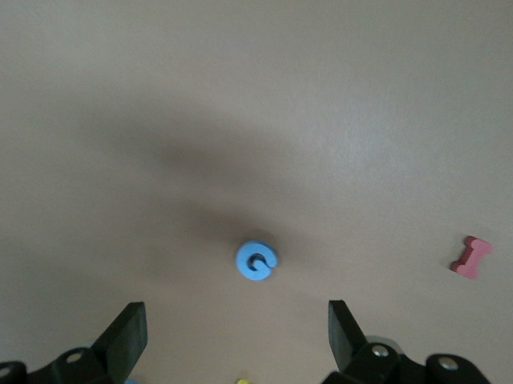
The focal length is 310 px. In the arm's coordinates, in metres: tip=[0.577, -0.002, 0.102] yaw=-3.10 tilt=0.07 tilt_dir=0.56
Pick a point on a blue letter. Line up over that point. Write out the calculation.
Blue letter: pixel (256, 260)
Where the gripper would land: (251, 248)
Error right in the picture ≈ 0.005 m
Error up in the picture ≈ -0.010 m
Picture right, in the arm's axes = (cos(yaw), sin(yaw)) = (cos(-3.10), sin(-3.10)) = (-0.999, -0.042)
Picture up, in the arm's axes = (-sin(yaw), cos(yaw)) = (0.042, -0.999)
Move = error right · picture right + error up · picture up = 0.005 · (-0.999, -0.042) + (-0.010) · (0.042, -0.999) = (-0.005, 0.010) m
Target = tip + move = (0.577, -0.002) + (-0.005, 0.010) = (0.572, 0.008) m
Distance to move = √((-0.005)² + 0.010²) = 0.011 m
Lined up to begin with (within 0.02 m)? 0.011 < 0.02, so yes
